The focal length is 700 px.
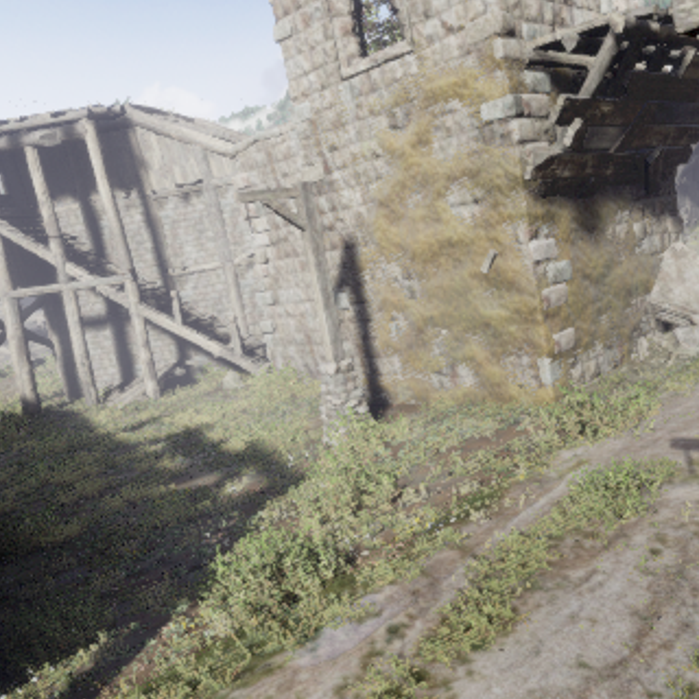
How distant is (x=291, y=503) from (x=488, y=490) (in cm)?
403

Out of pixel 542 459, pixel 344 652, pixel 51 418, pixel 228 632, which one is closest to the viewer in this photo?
pixel 344 652

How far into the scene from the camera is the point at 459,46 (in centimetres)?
1219

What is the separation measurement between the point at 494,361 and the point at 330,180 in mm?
5644

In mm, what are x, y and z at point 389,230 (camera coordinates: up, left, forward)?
(2458, -920, 14654)

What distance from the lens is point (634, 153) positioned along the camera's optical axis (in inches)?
512

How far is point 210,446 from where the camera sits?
1755cm

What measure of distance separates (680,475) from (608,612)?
3015mm

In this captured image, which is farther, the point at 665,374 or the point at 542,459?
the point at 665,374

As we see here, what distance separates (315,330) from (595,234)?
8924 mm

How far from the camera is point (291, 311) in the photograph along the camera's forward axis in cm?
2059

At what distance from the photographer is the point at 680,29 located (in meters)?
3.15

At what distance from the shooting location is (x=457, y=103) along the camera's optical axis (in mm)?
12484

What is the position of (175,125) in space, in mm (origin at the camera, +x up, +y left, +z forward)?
(8025, 5942, 27094)

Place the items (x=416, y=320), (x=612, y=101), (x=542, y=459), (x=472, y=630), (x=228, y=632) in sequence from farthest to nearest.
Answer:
(x=416, y=320) → (x=612, y=101) → (x=542, y=459) → (x=228, y=632) → (x=472, y=630)

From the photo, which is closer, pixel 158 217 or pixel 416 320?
pixel 416 320

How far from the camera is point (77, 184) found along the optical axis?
2844 centimetres

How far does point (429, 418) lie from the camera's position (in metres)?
13.7

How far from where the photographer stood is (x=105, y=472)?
1739 cm

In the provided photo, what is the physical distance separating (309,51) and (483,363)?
760 cm

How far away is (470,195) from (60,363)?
22.0 m

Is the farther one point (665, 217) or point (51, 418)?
point (51, 418)

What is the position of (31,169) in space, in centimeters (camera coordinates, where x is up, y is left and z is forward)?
(606, 1039, 2645)
